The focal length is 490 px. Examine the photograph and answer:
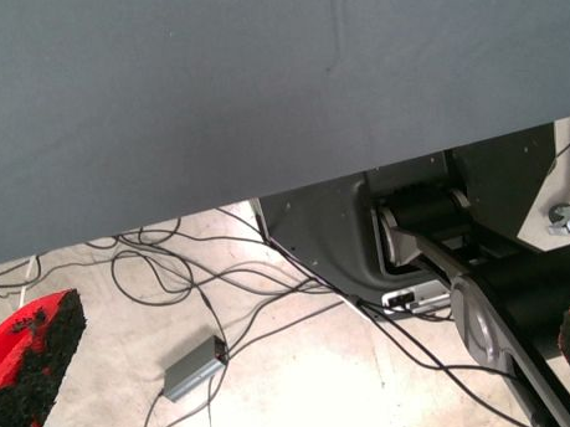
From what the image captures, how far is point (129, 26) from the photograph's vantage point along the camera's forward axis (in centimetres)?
24.5

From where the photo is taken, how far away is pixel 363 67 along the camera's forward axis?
27.5cm

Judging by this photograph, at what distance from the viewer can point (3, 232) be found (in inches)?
11.28

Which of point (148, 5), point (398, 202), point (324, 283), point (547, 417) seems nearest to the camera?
point (148, 5)

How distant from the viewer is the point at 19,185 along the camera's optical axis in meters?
0.28

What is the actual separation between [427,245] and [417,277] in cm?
26.5

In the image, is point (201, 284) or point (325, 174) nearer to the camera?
point (325, 174)

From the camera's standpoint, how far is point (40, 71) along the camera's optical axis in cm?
24.8

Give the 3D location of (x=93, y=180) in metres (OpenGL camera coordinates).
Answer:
(-0.112, 0.019, -0.281)

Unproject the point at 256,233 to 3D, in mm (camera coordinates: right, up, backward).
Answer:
(-70, -49, -1182)

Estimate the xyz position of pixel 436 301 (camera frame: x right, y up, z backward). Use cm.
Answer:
(32.8, -18.9, -105.7)

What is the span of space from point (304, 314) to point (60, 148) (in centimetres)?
110.7

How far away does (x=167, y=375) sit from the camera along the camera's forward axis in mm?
1347

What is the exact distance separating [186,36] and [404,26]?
0.392 feet

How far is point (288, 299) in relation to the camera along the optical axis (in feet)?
4.22

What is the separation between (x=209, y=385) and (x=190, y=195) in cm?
121.8

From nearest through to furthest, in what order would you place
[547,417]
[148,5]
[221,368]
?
[148,5] → [547,417] → [221,368]

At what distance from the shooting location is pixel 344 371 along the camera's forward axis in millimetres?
1443

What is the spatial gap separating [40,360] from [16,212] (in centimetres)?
23.7

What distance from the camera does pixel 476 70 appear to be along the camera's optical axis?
11.29 inches

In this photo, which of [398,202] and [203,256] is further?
[203,256]

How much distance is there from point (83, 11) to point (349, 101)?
0.15 m

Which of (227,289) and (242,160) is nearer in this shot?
(242,160)
